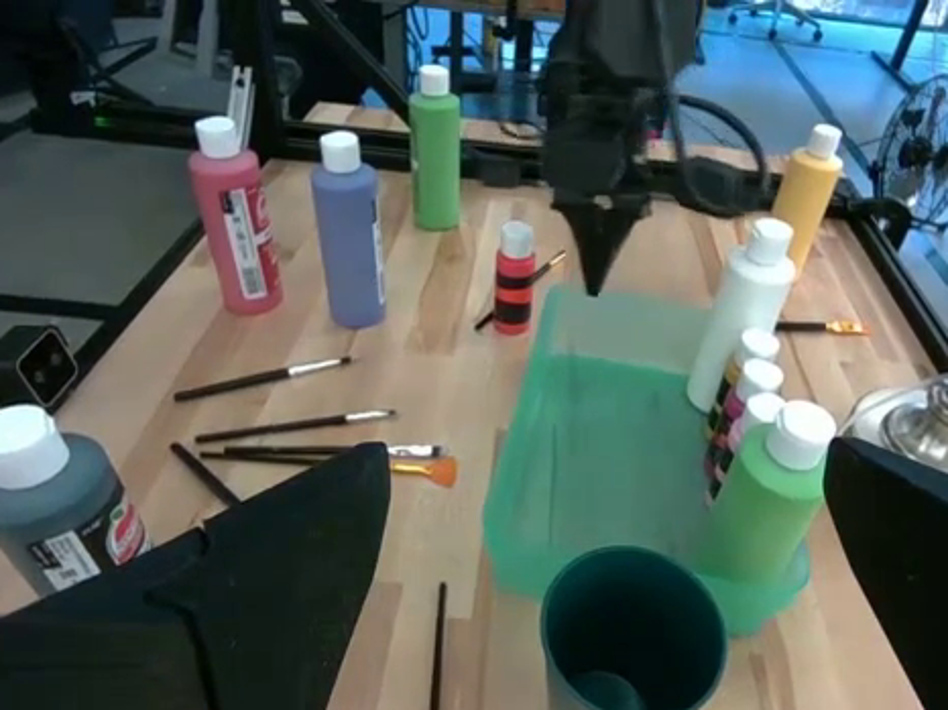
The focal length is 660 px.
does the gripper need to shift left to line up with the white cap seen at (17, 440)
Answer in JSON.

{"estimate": true}

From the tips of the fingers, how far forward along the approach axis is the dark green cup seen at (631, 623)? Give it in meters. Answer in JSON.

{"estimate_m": 0.178}

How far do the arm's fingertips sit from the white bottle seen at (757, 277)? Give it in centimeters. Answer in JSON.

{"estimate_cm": 37.5}

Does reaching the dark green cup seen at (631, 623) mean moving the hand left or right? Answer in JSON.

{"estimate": "right"}

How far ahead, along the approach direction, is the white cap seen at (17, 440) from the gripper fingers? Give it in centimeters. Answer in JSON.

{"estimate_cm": 13.1}

